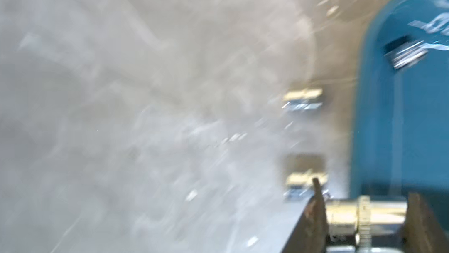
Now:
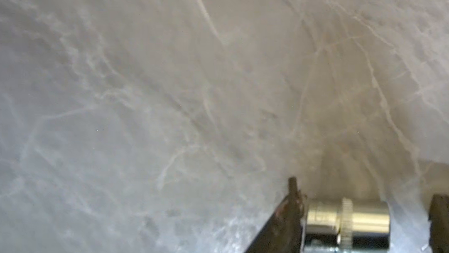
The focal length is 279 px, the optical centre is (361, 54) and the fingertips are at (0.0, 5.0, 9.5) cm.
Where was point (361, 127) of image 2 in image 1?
[243, 72]
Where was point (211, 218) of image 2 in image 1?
[168, 138]
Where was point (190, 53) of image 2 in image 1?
[145, 58]
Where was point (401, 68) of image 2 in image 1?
[257, 39]
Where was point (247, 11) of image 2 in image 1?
[172, 32]
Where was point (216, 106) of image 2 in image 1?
[162, 81]
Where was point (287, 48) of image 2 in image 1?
[195, 44]
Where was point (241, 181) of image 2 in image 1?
[182, 115]
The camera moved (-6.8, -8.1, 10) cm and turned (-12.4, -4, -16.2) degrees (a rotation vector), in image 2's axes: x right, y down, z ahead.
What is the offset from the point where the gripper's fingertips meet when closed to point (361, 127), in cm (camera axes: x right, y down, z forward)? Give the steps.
In image 1: (243, 72)
Lens distortion: small
With the camera's turn undone = (243, 72) rotated by (12.4, 4, 16.2) degrees = (271, -19)
Disparity in y = -19 - 127 = -146 px
Pixels from centre = -19 - 54 = -73 px
Depth = (focal length * move down - pixels from centre * move ahead) / disparity = (279 * (-8.1) - (-73) * 10) / (-146) = (-2259.9 - (-730)) / (-146) = -1529.9 / (-146) = 10.5 cm
Right of the camera = (x - centre x) * depth / focal length = (361 - 361) * 10.5 / 279 = 0.0 cm
Down from the camera = (y - centre y) * depth / focal length = (127 - 54) * 10.5 / 279 = 2.7 cm
Offset = (right, down, depth) - fingertips = (0.0, 2.7, 10.5) - (0.0, 5.0, 9.5) = (0.0, -2.3, 1.0) cm
Between the fingers? no
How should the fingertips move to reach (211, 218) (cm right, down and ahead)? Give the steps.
In image 1: (168, 138)
Lens distortion: small
With the camera's turn undone = (168, 138) rotated by (12.4, 4, 16.2) degrees = (192, 24)
Disparity in y = 24 - 218 = -194 px
Pixels from centre = 24 - 54 = -30 px
Depth = (focal length * move down - pixels from centre * move ahead) / disparity = (279 * (-8.1) - (-30) * 10) / (-194) = (-2259.9 - (-300)) / (-194) = -1959.9 / (-194) = 10.1 cm
Right of the camera ~ -5.5 cm
Down from the camera ~ 5.6 cm
Offset = (right, down, depth) - fingertips = (-5.5, 5.6, 10.1) - (0.0, 5.0, 9.5) = (-5.5, 0.6, 0.6) cm
Between the fingers? no
